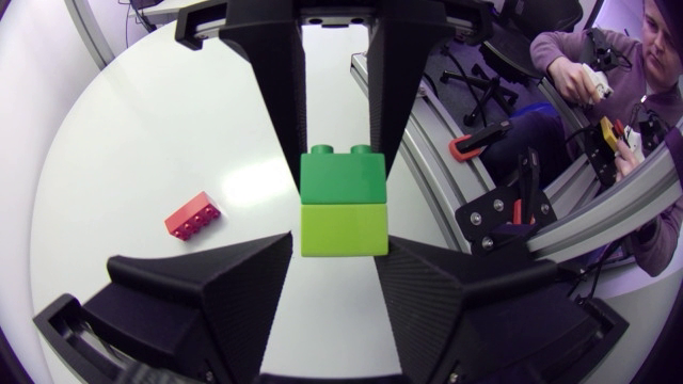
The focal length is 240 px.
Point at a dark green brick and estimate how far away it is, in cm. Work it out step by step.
Position in the image: (342, 177)
Opposite edges: (301, 174), (384, 174)
Apparent size = 384 − 301 = 83 px
Actual size ≈ 3.1 cm
Distance from the camera = focal length × actual size ÷ apparent size = 240 × 3.1 ÷ 83 = 9.0 cm
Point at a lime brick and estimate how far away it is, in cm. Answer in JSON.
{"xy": [342, 232], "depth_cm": 8.7}
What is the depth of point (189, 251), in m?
0.242
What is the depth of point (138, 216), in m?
0.258
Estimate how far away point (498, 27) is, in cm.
101.4
